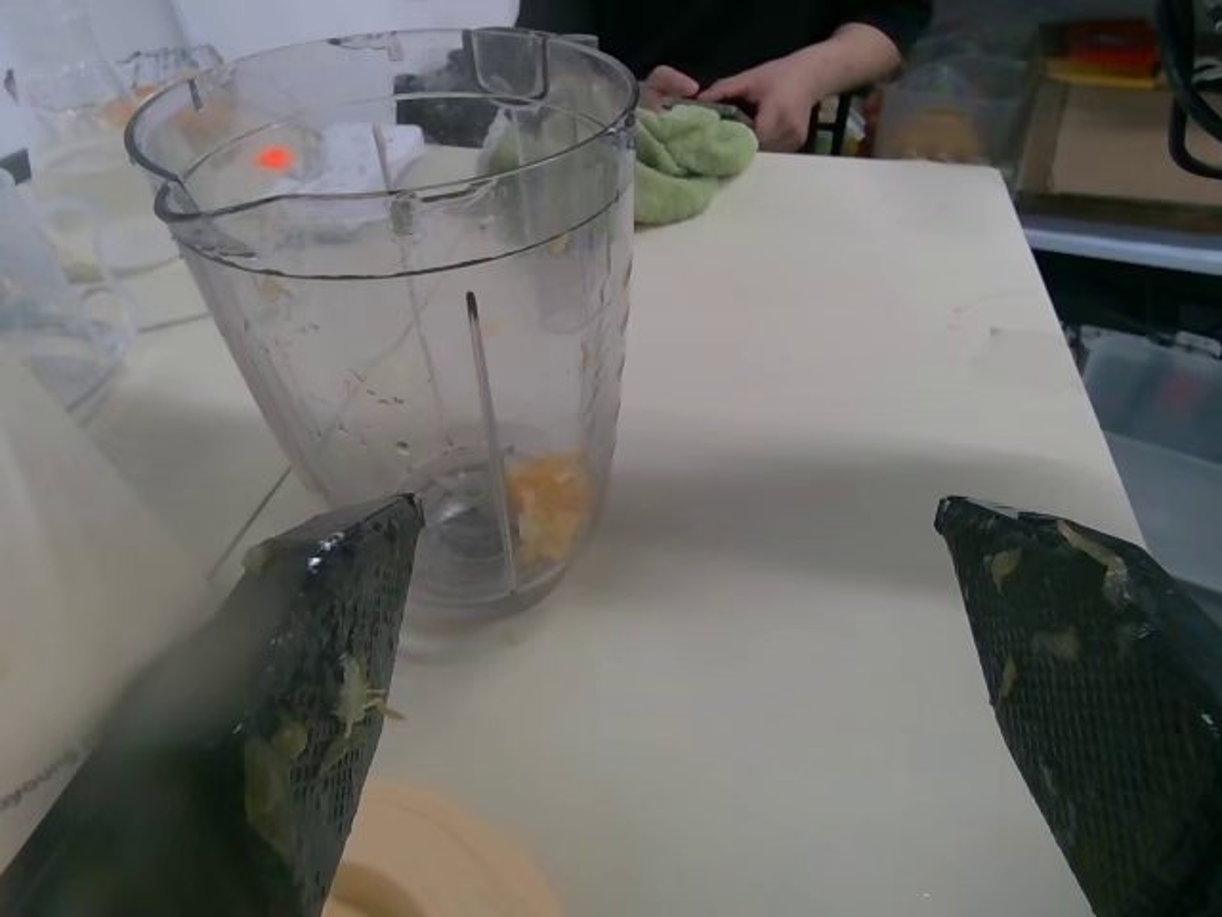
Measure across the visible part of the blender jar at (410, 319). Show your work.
True size ≈ 11.7 cm
Endpoints: (213, 312), (625, 328)
Apparent size = √((625 − 213)² + (328 − 312)²) = 412 px
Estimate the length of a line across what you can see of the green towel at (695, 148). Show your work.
True size ≈ 7.7 cm
Endpoints: (695, 106), (695, 214)
Apparent size = 214 − 106 = 108 px
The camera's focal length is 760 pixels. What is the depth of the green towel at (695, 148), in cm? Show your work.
Distance = focal length × true size / apparent size = 760 × 7.7 / 108 = 54.2 cm
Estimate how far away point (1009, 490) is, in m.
0.332
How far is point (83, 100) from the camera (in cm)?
45.0
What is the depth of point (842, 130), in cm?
96.3
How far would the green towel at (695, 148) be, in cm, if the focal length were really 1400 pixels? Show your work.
Distance = focal length × true size / apparent size = 1400 × 7.7 / 108 = 99.8 cm
